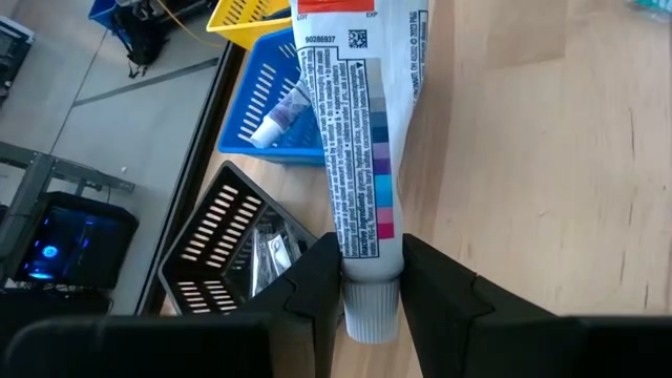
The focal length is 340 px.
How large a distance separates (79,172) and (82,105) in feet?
6.27

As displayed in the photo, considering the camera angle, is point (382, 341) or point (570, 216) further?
point (570, 216)

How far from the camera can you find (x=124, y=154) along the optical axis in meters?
2.65

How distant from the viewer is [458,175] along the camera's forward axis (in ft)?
0.73

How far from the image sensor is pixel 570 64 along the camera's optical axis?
0.668 feet

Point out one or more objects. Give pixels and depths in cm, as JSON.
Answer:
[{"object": "white tube", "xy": [358, 137], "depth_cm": 8.5}]

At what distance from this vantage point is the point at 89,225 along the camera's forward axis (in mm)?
2000

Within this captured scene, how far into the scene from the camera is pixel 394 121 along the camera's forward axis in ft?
0.28

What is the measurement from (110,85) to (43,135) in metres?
1.04

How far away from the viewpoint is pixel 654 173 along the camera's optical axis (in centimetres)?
16.6

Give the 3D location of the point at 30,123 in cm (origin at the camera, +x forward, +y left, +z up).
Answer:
(363.2, 332.6, 74.6)

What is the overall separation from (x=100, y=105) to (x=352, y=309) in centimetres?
409.9

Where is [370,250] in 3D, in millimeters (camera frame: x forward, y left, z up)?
(90, -8, -15)

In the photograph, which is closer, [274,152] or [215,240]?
[274,152]

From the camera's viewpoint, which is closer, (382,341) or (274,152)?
(382,341)

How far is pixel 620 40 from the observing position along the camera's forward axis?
7.59 inches

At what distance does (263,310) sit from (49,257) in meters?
2.46

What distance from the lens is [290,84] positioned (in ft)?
1.08
